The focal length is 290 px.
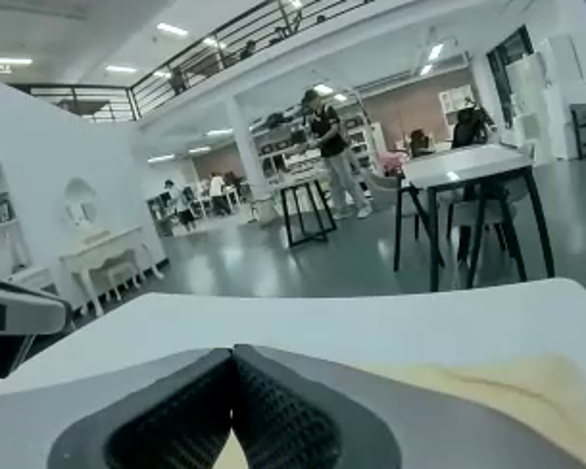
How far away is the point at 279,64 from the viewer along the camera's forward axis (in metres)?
4.31

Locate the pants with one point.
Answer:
(508,389)

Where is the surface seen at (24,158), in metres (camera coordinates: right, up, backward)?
(-2.795, 0.747, -2.185)

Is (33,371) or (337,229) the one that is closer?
(33,371)

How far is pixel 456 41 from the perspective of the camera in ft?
15.66

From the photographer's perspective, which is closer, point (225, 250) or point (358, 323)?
point (358, 323)

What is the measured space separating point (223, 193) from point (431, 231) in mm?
5787

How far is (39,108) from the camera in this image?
94.01 inches

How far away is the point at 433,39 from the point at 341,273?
5.01 metres

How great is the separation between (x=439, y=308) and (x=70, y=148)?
390.3 cm

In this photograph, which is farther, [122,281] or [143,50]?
[143,50]

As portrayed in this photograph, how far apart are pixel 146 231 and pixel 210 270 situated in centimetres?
126.3

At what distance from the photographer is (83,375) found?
1.675ft

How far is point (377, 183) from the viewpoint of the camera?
7.202ft

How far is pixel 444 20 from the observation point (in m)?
3.70

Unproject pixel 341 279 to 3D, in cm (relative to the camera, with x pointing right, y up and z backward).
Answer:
(39.4, -36.8, -241.3)

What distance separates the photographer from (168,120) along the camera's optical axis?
522.2 cm

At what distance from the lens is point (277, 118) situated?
15.644ft
